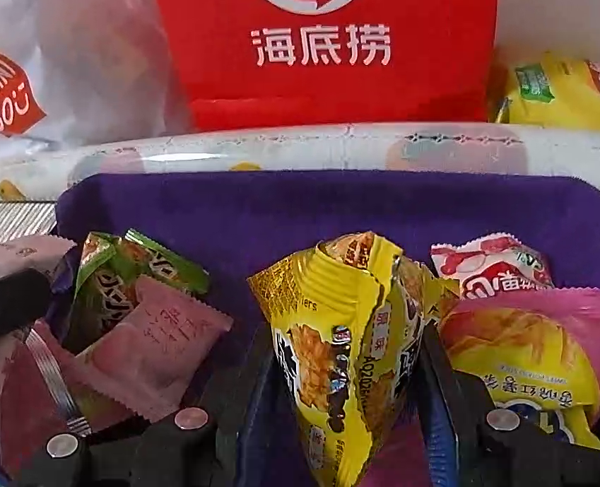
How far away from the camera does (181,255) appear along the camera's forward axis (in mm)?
264

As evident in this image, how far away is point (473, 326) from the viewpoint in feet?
0.44

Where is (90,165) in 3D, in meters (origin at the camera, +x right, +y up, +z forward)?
(-0.158, 0.056, 0.297)

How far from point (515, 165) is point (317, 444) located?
20.0 centimetres

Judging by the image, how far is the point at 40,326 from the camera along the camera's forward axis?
0.17m

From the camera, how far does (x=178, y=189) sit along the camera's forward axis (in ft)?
0.90

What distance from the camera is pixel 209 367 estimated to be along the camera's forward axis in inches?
8.16

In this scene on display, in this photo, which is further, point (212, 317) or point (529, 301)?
point (212, 317)

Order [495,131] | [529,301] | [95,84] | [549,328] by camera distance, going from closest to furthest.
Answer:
[549,328]
[529,301]
[495,131]
[95,84]

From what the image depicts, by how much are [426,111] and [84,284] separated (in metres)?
0.23

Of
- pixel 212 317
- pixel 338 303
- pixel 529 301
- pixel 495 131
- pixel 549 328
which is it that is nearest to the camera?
pixel 338 303

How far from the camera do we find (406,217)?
24.2 centimetres

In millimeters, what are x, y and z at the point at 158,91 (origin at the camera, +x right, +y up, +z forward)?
(-123, 127, 342)

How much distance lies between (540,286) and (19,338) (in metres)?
0.23

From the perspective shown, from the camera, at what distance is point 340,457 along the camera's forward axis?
0.09 meters

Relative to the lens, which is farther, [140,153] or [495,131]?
[140,153]

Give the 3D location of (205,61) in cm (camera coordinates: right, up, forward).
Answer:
(-7.1, 13.1, 29.4)

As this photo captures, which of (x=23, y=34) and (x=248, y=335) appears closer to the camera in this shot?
(x=248, y=335)

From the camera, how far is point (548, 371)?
0.11m

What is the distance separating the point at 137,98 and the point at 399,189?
23.0cm

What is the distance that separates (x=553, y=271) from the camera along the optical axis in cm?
19.9

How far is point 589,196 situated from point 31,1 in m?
0.40

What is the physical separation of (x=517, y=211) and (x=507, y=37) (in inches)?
7.69
